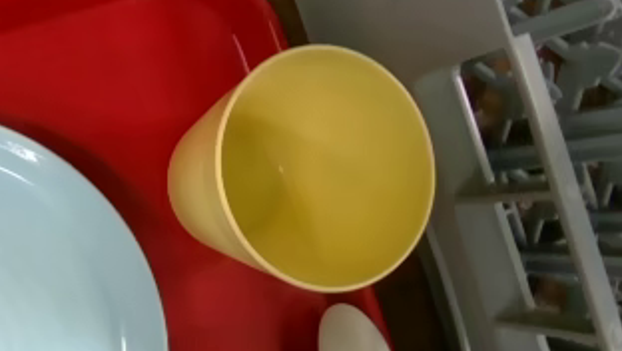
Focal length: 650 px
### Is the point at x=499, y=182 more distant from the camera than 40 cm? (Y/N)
N

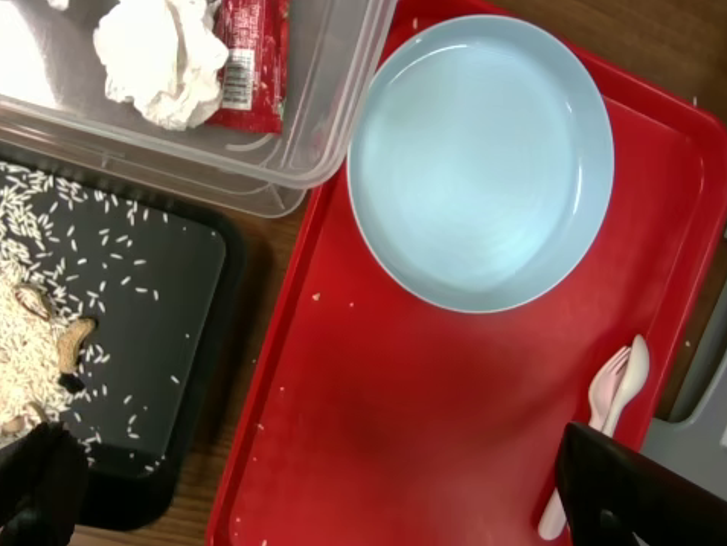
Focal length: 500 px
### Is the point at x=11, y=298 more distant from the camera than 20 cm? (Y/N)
Y

